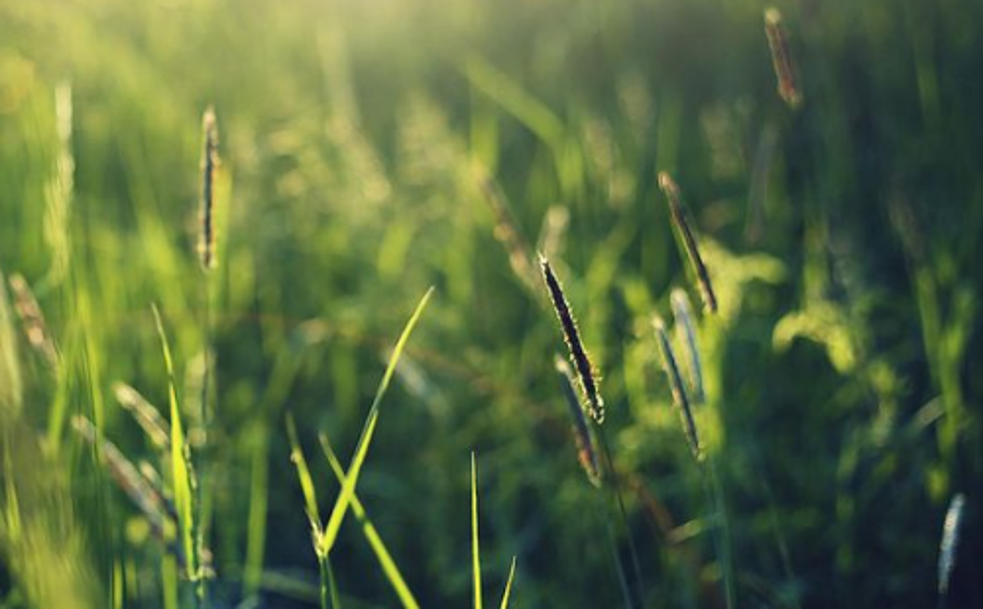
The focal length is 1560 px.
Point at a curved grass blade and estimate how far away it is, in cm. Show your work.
Location: (179, 460)
Edges: (154, 305), (195, 580)
Span in pixels = √((195 - 154)² + (580 - 305)²) = 278 px
Real span ≈ 10.5 cm
Depth = focal length × real span / span in pixels = 1560 × 10.5 / 278 = 58.9 cm
